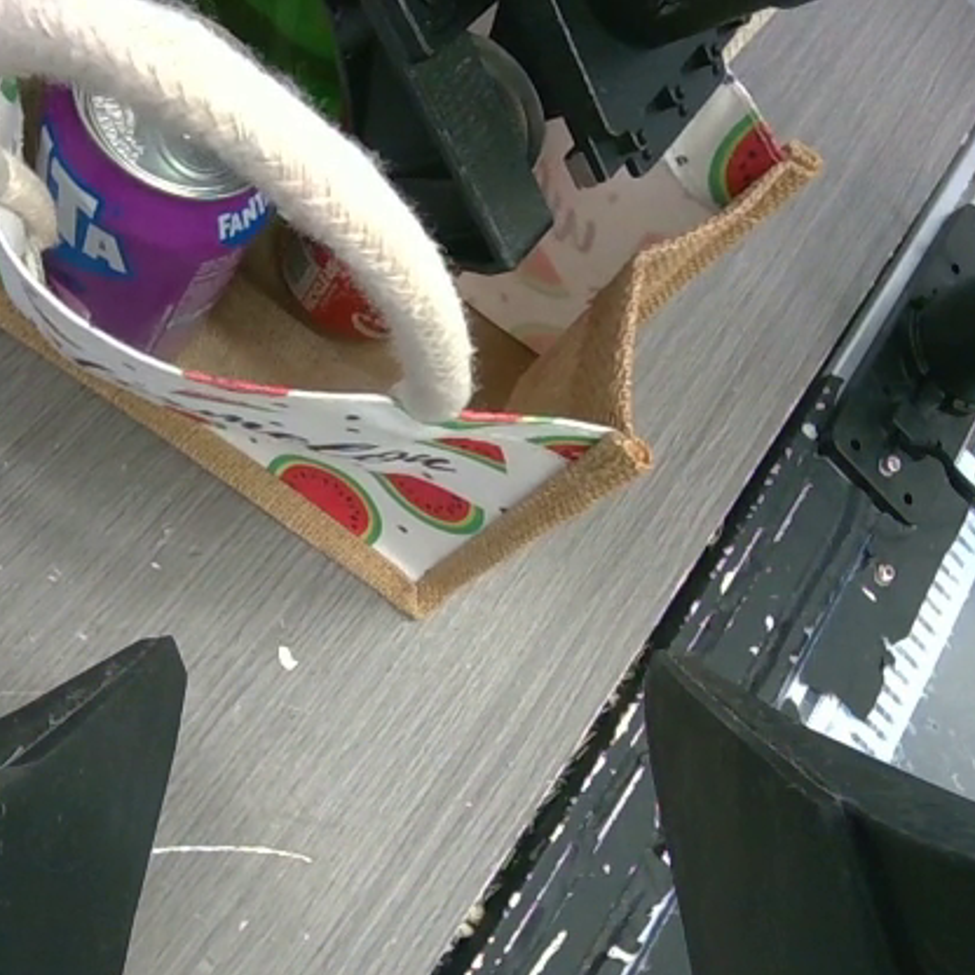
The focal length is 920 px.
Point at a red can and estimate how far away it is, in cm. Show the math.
Pixel: (317, 277)
Endpoints: (284, 232), (361, 339)
Apparent size = √((361 - 284)² + (339 - 232)²) = 132 px
Physical size ≈ 4.7 cm
Depth = focal length · physical size / apparent size = 920 · 4.7 / 132 = 32.8 cm
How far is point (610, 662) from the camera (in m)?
0.39
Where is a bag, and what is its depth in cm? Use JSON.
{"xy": [420, 500], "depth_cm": 28.3}
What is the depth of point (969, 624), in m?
0.47
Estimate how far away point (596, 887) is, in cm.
36.5
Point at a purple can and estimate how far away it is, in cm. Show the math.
Pixel: (160, 219)
Endpoints: (38, 171), (228, 283)
Apparent size = √((228 - 38)² + (283 - 171)²) = 221 px
Physical size ≈ 5.9 cm
Depth = focal length · physical size / apparent size = 920 · 5.9 / 221 = 24.6 cm
